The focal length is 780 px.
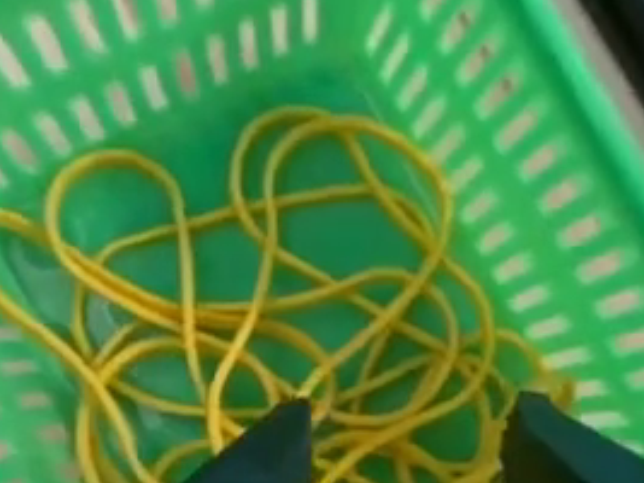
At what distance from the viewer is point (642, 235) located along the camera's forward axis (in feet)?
0.40

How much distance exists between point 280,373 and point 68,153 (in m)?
0.06

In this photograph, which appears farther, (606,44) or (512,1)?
(606,44)

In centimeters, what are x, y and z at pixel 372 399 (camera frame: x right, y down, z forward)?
(1.1, 3.2, 15.8)

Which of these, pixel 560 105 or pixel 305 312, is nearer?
pixel 560 105

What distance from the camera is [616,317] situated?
0.14 m

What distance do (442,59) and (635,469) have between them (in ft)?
0.30

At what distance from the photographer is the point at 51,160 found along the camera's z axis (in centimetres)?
15.6

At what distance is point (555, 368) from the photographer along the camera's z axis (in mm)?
158

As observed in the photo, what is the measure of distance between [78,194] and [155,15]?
4.3 centimetres

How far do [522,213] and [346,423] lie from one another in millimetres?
53

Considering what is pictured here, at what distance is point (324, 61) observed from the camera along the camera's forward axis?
0.564 feet

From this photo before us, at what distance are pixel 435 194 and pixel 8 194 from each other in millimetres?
86

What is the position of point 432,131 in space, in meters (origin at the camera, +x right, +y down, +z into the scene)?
(0.023, -0.022, 0.162)

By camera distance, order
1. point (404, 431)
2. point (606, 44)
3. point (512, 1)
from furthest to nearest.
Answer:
point (606, 44), point (404, 431), point (512, 1)

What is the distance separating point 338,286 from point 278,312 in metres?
0.01

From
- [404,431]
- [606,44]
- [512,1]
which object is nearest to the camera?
[512,1]

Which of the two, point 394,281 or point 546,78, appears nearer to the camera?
point 546,78

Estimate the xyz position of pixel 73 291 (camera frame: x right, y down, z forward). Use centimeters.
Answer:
(-4.9, 1.0, 15.7)

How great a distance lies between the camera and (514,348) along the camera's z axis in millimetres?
161

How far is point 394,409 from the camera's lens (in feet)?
0.52

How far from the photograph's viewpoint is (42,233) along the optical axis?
156mm

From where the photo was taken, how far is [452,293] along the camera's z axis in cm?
16.4
